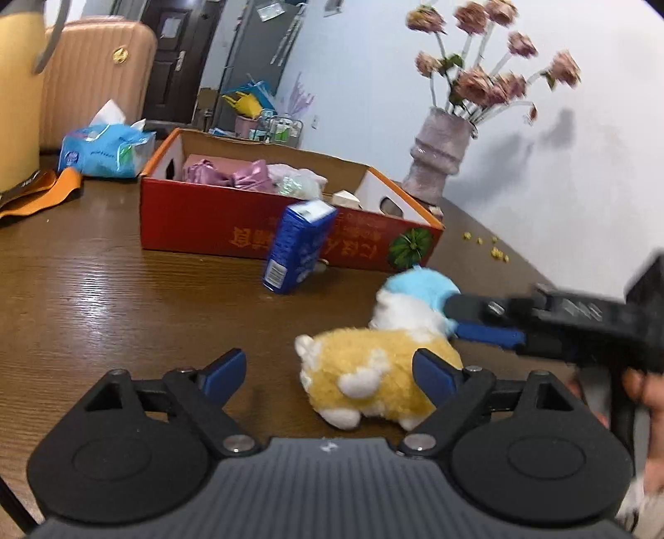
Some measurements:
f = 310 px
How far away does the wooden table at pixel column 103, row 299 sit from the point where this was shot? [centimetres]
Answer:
19 centimetres
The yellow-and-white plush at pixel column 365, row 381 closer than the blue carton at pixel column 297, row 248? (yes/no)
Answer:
yes
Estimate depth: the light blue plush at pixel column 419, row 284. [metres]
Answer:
0.29 metres
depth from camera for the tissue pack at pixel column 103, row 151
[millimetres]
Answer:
309 millimetres
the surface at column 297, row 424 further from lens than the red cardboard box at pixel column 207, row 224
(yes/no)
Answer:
no
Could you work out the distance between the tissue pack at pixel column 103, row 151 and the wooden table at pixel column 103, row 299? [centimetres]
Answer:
26 centimetres
